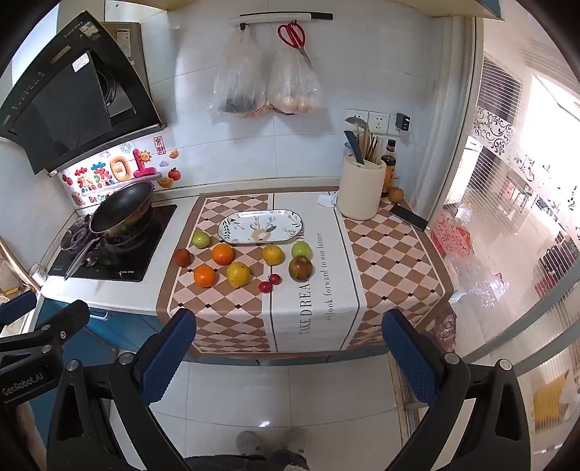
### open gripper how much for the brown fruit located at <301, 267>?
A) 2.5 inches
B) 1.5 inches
A

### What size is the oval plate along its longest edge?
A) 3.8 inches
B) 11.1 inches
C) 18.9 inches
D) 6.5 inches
B

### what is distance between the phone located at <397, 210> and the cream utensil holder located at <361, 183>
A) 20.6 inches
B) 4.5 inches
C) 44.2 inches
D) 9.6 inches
D

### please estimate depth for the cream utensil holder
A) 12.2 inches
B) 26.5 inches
B

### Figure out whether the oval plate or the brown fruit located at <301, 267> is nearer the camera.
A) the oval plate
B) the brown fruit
B

